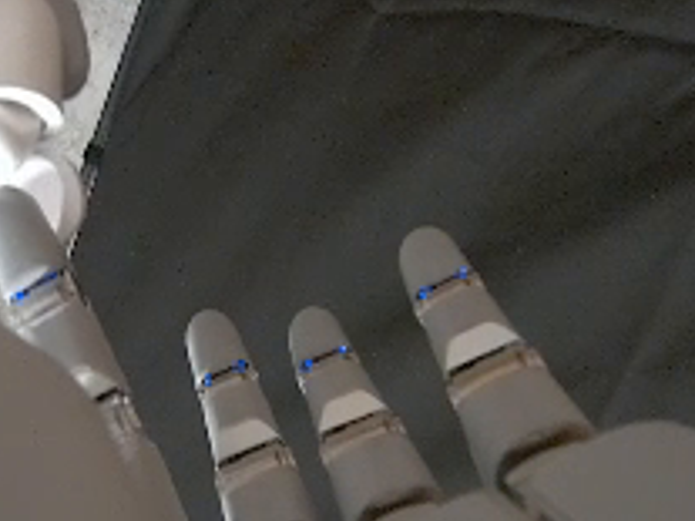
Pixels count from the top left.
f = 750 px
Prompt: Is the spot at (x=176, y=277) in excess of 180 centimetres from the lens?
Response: no

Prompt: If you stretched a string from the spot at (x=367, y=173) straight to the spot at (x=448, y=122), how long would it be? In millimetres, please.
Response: 73 millimetres

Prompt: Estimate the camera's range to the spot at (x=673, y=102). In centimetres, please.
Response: 50.4 centimetres

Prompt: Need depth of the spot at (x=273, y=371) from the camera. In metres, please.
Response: 0.662 metres

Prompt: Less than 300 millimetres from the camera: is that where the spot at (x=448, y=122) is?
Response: no

